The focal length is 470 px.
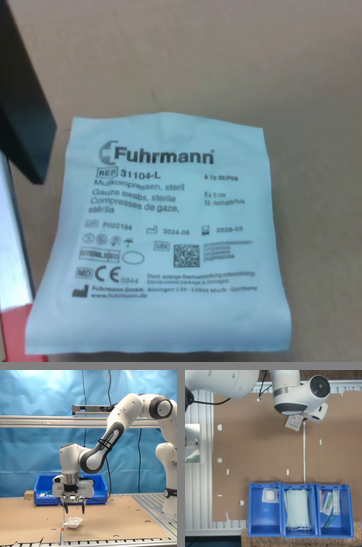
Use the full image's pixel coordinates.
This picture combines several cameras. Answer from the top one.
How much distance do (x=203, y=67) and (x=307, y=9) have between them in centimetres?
8.4

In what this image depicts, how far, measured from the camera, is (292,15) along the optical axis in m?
0.276

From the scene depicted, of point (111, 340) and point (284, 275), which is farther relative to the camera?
point (284, 275)

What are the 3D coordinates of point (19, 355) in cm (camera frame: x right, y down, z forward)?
(-5.2, 5.7, 15.8)

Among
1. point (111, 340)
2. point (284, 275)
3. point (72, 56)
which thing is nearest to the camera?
point (111, 340)

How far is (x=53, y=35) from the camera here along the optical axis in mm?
256

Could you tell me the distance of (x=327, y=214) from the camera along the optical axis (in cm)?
19.4

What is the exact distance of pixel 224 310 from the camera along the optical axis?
13.3 cm

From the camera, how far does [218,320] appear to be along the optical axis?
131 mm

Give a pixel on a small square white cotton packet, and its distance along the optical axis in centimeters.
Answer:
(168, 235), 15.0 centimeters

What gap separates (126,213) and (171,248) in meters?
0.019

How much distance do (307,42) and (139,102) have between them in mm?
103

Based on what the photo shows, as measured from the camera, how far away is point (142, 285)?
0.139 metres

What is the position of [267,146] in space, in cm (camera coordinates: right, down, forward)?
(3.9, -1.6, 21.5)

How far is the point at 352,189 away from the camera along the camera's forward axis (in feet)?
0.664

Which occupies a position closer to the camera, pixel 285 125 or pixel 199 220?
pixel 199 220

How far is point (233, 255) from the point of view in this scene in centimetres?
14.2

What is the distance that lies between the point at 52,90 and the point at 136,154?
86mm
